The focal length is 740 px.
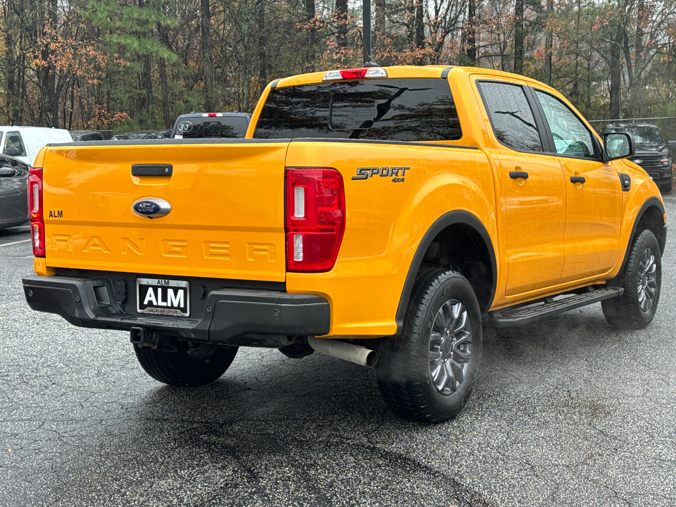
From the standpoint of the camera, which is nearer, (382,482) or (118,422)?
(382,482)

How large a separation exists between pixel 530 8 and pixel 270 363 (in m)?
26.4

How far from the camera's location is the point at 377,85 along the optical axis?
4.78 metres

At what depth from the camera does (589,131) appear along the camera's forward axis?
5781 mm

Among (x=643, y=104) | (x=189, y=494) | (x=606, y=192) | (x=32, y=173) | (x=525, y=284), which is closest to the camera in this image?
(x=189, y=494)

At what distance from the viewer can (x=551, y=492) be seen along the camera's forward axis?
3.23 metres

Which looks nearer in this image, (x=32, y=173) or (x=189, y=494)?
(x=189, y=494)

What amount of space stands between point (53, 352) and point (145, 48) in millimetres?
23935

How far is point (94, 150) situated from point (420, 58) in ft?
70.6

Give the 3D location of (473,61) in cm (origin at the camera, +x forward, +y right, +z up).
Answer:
(2739, 504, 712)

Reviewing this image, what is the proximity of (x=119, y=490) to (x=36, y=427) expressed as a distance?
1.04 metres

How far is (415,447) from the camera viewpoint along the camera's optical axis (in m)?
3.76

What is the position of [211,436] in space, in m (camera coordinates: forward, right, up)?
(3.89, -0.67, -0.97)

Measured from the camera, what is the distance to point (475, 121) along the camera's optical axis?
4.51 m

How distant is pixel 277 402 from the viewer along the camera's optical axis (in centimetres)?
446

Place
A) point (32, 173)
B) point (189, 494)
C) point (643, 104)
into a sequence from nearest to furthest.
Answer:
1. point (189, 494)
2. point (32, 173)
3. point (643, 104)

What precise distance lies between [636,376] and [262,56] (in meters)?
26.2

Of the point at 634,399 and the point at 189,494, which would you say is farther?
the point at 634,399

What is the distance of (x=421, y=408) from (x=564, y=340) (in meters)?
2.64

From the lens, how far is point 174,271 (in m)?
3.55

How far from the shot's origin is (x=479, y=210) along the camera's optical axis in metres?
4.25

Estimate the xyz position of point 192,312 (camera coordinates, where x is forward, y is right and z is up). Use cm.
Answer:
(353, -70, -28)

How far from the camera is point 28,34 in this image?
27.6 metres
